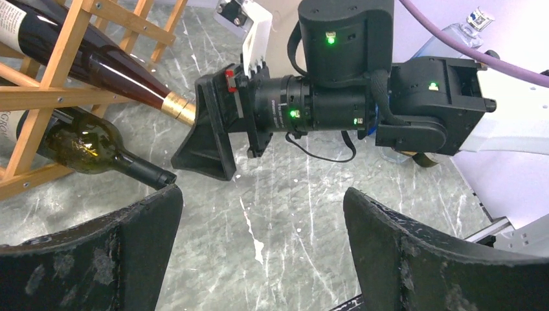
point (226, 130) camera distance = 0.25 metres
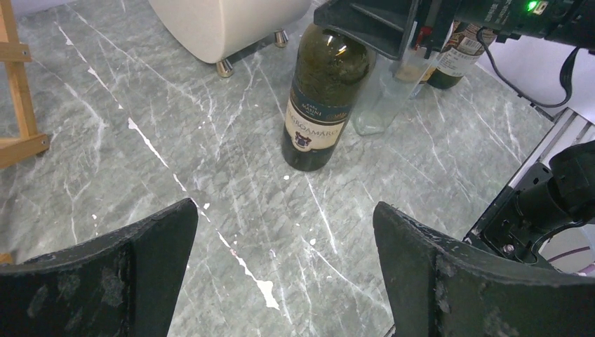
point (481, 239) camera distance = 0.42 metres
